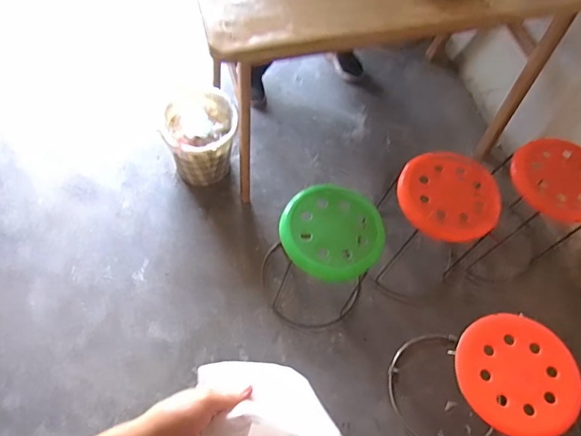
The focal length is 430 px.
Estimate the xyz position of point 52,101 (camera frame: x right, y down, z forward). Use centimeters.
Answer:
(-102.0, -50.0, 180.2)

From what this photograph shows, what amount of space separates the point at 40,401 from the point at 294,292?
2.887 feet

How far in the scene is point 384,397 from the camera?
1409 millimetres

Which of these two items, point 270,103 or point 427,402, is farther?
point 270,103

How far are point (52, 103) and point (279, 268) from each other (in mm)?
1209

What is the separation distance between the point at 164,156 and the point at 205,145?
0.288m

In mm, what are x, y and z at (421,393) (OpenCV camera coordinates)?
(414, 560, 1401)

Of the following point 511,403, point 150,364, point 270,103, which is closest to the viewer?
point 511,403

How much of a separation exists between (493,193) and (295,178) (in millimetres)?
684

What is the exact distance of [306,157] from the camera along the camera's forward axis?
173.6cm

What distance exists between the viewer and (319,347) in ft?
4.750

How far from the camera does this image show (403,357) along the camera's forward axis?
144.1 centimetres

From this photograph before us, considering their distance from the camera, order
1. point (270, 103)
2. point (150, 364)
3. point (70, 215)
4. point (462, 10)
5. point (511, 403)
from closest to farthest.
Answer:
point (511, 403) < point (462, 10) < point (150, 364) < point (70, 215) < point (270, 103)

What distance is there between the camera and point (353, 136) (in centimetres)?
180.7

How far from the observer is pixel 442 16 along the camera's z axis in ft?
3.723

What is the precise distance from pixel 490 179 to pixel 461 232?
24.5 cm

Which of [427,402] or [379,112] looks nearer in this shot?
[427,402]

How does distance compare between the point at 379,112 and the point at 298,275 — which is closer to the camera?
the point at 298,275

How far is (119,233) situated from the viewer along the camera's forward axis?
1531 millimetres

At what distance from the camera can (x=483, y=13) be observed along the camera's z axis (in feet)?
3.879

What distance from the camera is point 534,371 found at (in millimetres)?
1064

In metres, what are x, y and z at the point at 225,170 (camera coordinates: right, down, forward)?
(-0.248, -0.176, 1.617)

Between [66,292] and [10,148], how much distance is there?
2.135 ft
